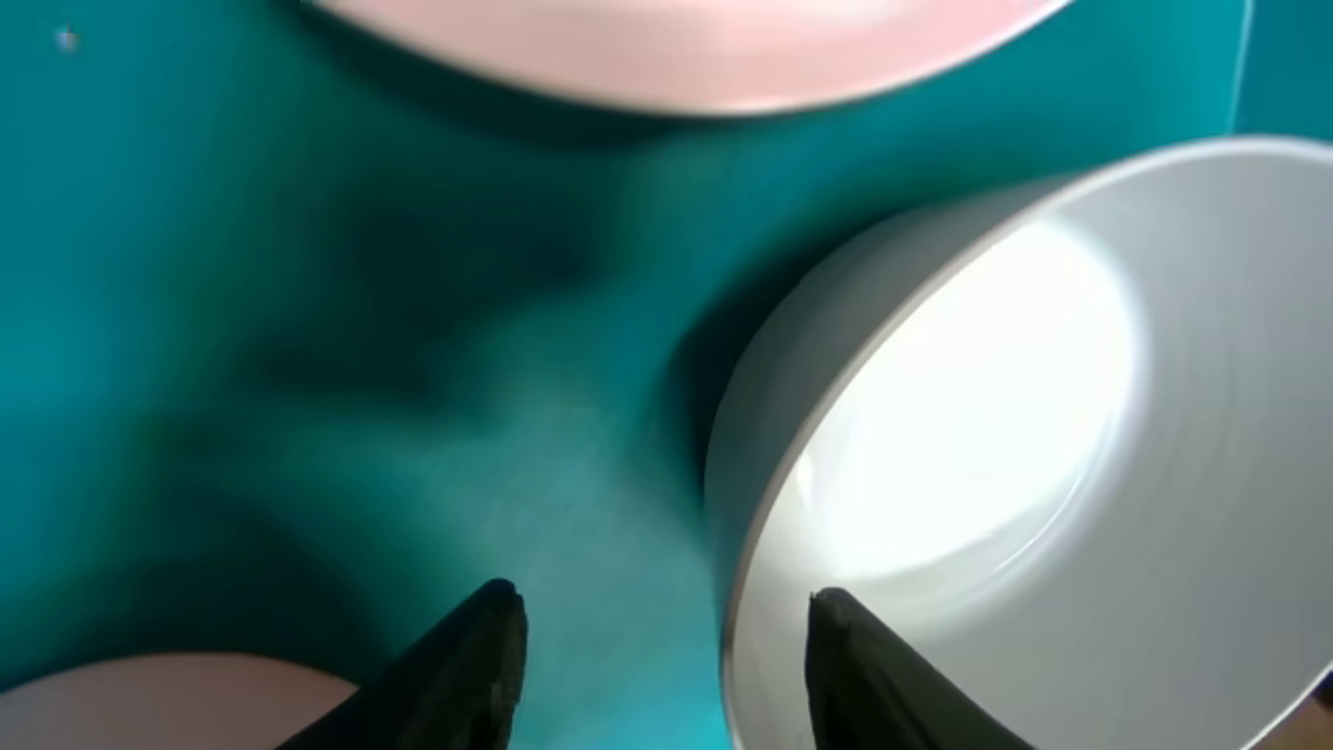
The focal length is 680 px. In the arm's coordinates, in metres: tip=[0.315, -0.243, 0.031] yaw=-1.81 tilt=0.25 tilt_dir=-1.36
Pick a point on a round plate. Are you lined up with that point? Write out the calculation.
Round plate: at (655, 55)
Spot straight below the gripper: (624, 499)
Gap right in the picture ≈ 0.003 m
Gap up in the picture ≈ 0.074 m
Picture right, in the arm's axes = (cos(yaw), sin(yaw)) = (cos(-1.81), sin(-1.81)) = (-0.237, -0.972)
Picture up, in the arm's axes = (-sin(yaw), cos(yaw)) = (0.972, -0.237)
Move = gap right · picture right + gap up · picture up = 0.003 · (-0.237, -0.972) + 0.074 · (0.972, -0.237) = (0.071, -0.020) m
New position = tip + move = (0.315, -0.243) + (0.071, -0.020) = (0.386, -0.263) m
Distance to move = √(0.071² + (-0.020)²) = 0.074 m
Lined up (within 0.02 m)? 0.074 ≥ 0.02, so no
